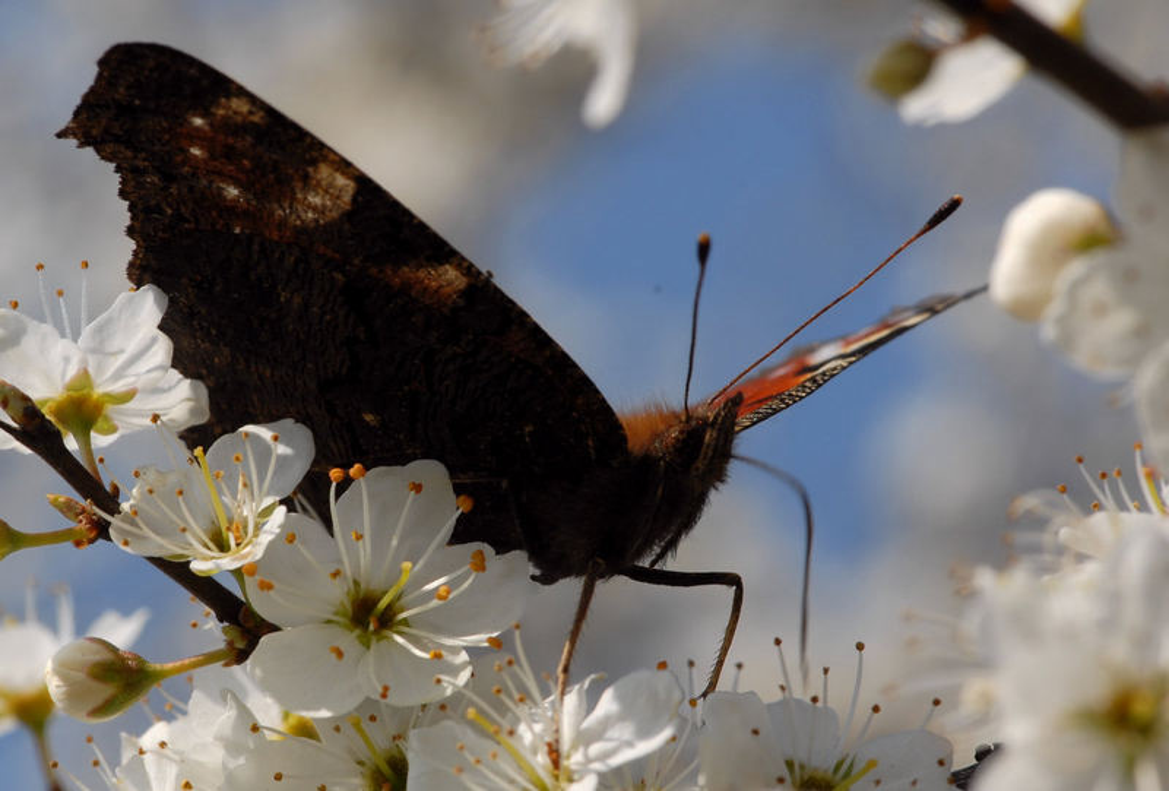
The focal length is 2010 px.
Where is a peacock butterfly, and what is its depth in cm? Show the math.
Pixel: (402, 329)
Opposite edges: (66, 132), (738, 585)
Apparent size = sqrt((738 - 66)**2 + (585 - 132)**2) = 810 px
True size ~ 3.7 cm
Distance from the camera = focal length * true size / apparent size = 2010 * 3.7 / 810 = 9.2 cm
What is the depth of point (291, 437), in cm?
9.1
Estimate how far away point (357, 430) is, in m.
0.09
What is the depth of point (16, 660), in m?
0.10
